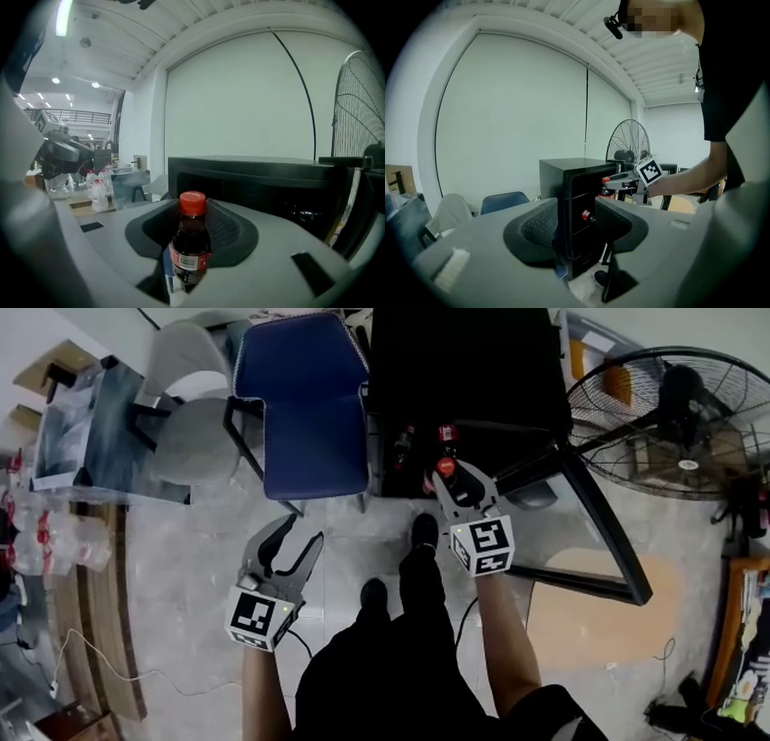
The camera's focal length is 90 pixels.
the red cap at (193, 204) distance from viewpoint:
0.094 m
farther target (the point at (167, 209), the point at (187, 89)):
the point at (187, 89)
camera-to-point at (194, 149) distance:
1.024 m
straight-line distance the red cap at (193, 204) to the point at (167, 209):
0.029 m
